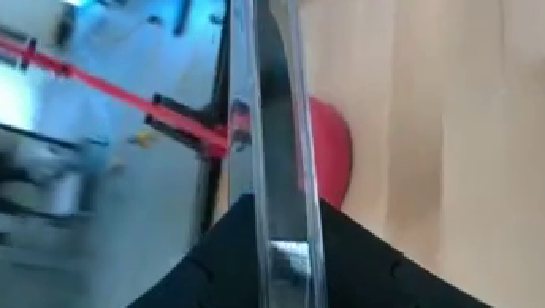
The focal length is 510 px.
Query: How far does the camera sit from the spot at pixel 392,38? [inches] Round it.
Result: 18
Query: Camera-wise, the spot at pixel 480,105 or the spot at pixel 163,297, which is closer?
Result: spot at pixel 163,297
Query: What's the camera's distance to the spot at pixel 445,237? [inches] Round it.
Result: 14
